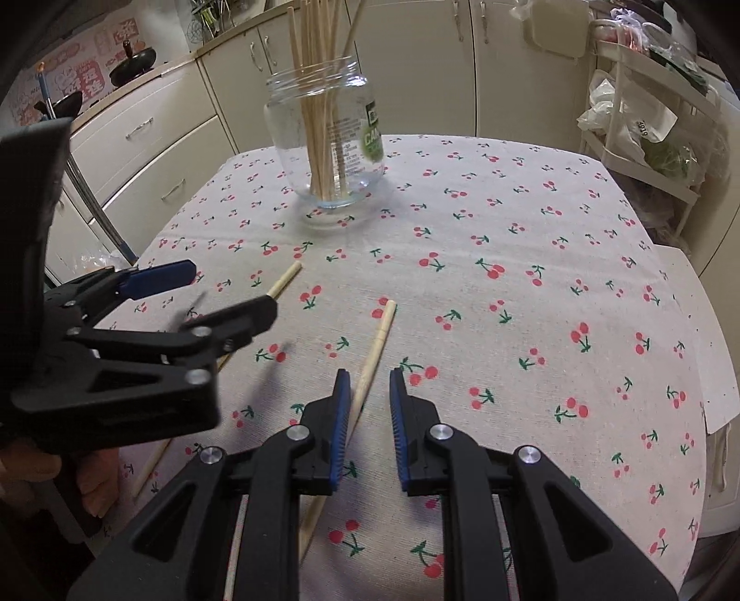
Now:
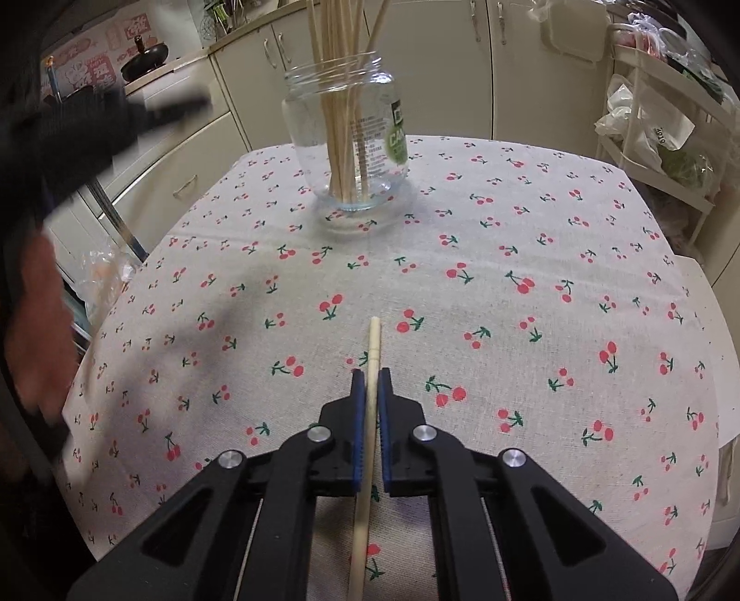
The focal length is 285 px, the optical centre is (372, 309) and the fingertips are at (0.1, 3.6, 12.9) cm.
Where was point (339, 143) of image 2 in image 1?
[318, 144]
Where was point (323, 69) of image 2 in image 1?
[302, 74]
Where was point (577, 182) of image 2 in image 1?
[552, 174]
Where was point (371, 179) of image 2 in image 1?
[349, 177]
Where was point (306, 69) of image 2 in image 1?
[287, 74]
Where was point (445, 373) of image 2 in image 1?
[417, 354]
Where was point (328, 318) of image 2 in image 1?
[308, 307]
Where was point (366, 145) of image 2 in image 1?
[343, 145]
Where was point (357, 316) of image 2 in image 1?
[335, 306]
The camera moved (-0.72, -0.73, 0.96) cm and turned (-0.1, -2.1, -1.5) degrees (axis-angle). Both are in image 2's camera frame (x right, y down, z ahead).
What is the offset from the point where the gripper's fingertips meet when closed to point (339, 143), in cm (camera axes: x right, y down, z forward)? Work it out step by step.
Same point in image 1: (318, 144)
Lens distortion: too large to triangulate
Depth: about 16.1 cm
Right of the camera: about -2.1 cm
Down from the camera: about -10.8 cm
From the fingertips = (right, down, depth) - fingertips = (-2.1, -10.8, 16.1) - (0.1, 3.6, 12.9) = (-2.2, -14.4, 3.2) cm
Would closing now pinch that exact spot? no
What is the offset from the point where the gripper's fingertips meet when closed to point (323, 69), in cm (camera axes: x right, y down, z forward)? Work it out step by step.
Same point in image 1: (302, 74)
Lens distortion: too large to triangulate
Depth: about 12.6 cm
Right of the camera: about -3.0 cm
Down from the camera: about -14.8 cm
From the fingertips = (right, down, depth) - fingertips = (-3.0, -14.8, 12.6) - (0.1, 3.6, 12.9) = (-3.1, -18.4, -0.3) cm
Would closing now pinch that exact spot? no
